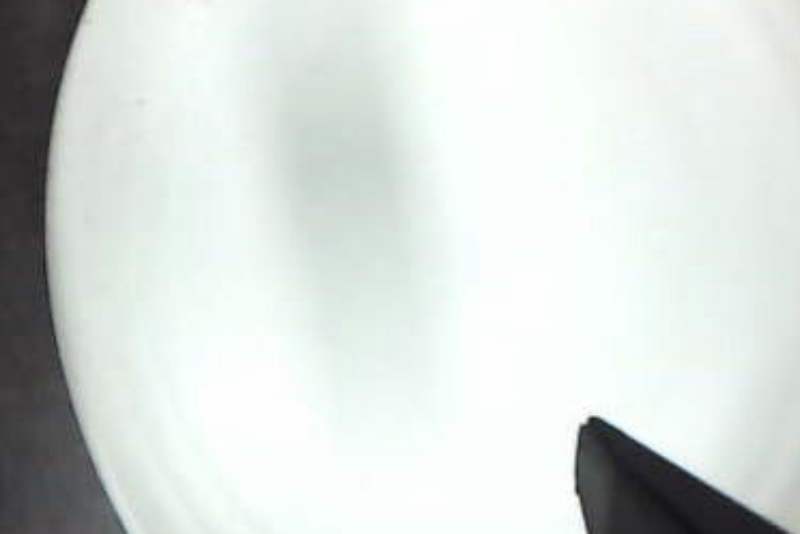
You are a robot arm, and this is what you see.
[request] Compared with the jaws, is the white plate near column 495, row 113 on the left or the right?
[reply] Right.
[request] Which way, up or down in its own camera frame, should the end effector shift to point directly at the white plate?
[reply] Up.
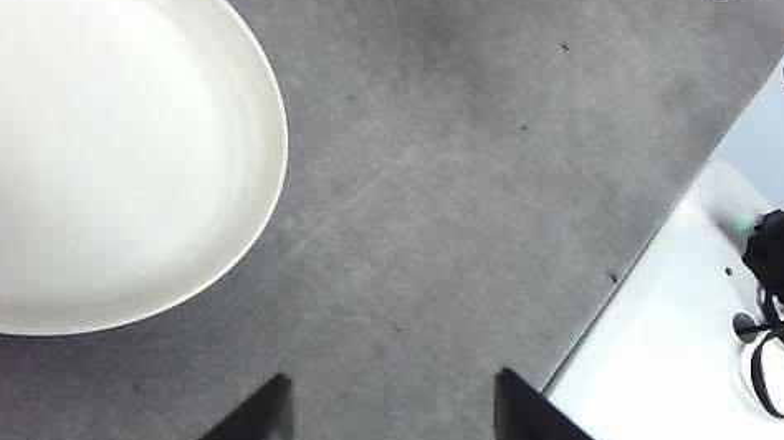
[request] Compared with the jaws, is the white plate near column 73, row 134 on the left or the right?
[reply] Left.
